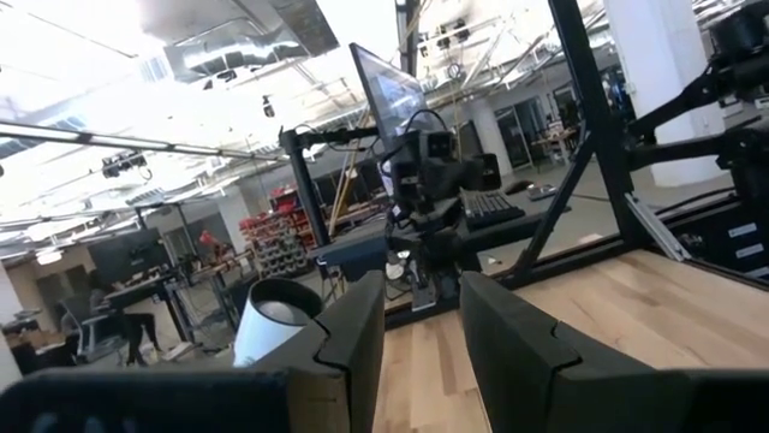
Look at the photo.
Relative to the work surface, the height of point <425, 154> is 11.1 in.
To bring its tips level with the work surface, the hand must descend 10.4 in.
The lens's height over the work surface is 11.9 in.
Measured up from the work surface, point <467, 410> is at 0.0 in.
